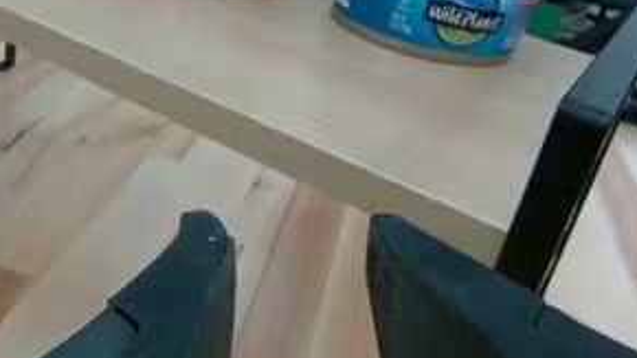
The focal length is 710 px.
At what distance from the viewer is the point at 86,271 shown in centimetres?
29.8

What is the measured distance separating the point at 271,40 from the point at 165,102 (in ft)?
0.156

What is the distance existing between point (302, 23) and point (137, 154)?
186mm

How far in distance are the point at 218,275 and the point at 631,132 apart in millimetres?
513

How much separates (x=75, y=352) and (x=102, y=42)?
0.437 ft

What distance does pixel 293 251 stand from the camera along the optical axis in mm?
341

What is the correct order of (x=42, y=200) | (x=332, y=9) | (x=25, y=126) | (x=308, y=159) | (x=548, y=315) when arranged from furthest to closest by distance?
(x=25, y=126)
(x=42, y=200)
(x=332, y=9)
(x=308, y=159)
(x=548, y=315)

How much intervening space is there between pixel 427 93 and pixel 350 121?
0.036 meters

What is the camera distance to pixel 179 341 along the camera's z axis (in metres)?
0.067

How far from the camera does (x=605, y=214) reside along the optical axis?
43.0 centimetres

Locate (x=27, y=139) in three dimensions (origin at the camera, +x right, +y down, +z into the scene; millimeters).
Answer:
(-160, -21, 373)

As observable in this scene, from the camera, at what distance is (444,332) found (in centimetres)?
7.9

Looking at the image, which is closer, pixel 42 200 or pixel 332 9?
pixel 332 9

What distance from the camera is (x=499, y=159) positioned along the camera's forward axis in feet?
0.552

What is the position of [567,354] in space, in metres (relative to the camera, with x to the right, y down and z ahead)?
(0.022, 0.016, 0.068)

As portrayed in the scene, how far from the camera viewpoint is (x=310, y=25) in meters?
0.228

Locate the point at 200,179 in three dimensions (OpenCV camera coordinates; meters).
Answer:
(-0.064, 0.000, 0.376)

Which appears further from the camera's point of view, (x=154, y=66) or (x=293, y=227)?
(x=293, y=227)

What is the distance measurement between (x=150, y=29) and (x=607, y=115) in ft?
0.398

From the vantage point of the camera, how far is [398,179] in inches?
5.92

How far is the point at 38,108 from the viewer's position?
40.3 centimetres

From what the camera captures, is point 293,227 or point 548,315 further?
point 293,227

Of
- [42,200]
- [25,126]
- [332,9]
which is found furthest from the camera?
[25,126]
